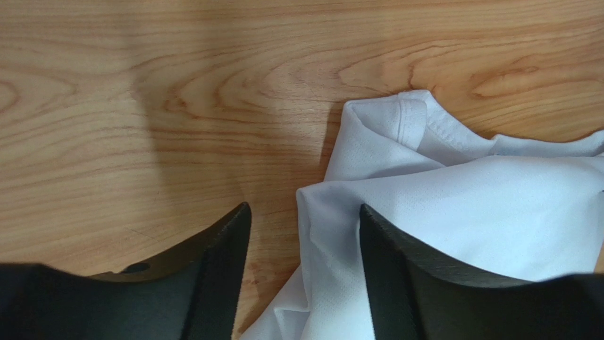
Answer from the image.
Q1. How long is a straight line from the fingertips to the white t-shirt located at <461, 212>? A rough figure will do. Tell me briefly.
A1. Roughly 8 centimetres.

